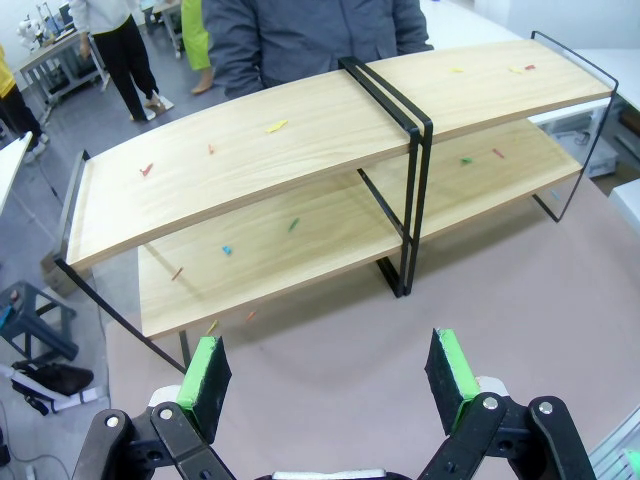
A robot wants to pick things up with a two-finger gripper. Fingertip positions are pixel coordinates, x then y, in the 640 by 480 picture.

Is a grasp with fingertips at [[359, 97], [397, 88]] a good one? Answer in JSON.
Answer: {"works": true}

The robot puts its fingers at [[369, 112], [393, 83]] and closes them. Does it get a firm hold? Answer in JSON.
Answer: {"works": true}

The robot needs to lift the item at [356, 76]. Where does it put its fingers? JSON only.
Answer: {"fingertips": [[358, 102], [406, 92]]}

